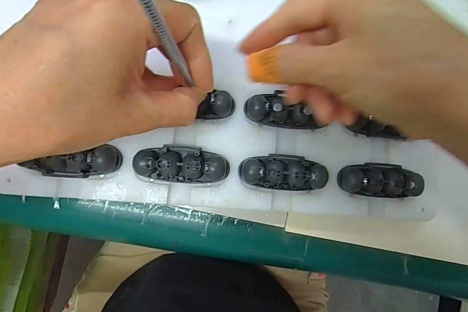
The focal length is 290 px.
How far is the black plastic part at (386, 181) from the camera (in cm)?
21.0
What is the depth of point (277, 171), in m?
0.20
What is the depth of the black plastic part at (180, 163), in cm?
19.6
